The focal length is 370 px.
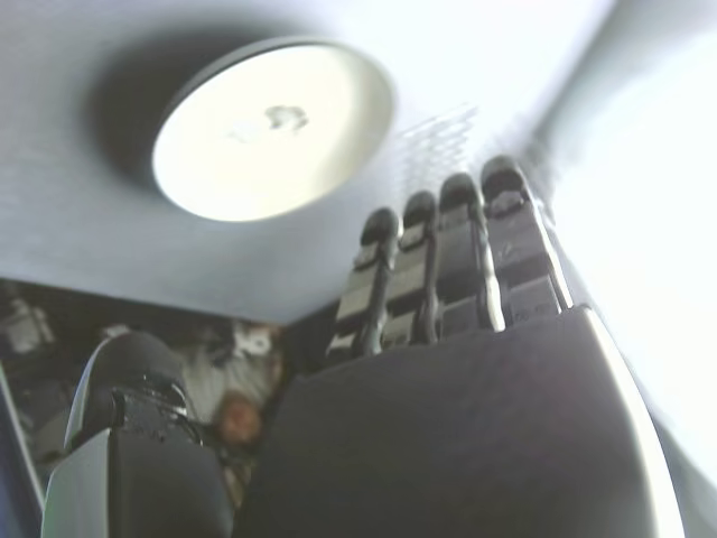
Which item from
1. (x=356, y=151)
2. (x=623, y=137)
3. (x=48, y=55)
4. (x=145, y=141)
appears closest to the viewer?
(x=48, y=55)

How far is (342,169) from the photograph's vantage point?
1.169 feet

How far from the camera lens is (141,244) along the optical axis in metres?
0.34

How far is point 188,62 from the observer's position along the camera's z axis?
0.21 metres

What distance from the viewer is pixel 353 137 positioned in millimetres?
342

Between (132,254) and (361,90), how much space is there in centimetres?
26.3

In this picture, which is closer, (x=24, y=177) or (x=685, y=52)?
(x=24, y=177)

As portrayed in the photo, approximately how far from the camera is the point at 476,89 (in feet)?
1.27

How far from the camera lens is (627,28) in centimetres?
40.0

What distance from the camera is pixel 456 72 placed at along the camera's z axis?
1.128 feet

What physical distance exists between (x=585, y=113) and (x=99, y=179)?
0.56 metres

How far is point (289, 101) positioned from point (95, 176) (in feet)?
0.47

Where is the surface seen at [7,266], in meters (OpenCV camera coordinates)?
(-0.295, -0.016, 0.282)

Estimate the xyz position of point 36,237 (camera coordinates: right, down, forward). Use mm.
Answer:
(-260, -37, 271)

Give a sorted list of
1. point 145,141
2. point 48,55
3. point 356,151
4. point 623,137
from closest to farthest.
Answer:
point 48,55
point 145,141
point 356,151
point 623,137

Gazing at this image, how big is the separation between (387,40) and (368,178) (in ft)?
0.60

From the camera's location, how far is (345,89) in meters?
0.29

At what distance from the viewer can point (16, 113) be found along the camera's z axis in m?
0.19

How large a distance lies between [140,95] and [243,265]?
0.30m

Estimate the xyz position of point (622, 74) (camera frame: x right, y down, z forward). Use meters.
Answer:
(0.287, -0.255, 0.439)

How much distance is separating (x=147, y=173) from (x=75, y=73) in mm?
90

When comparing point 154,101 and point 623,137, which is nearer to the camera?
point 154,101
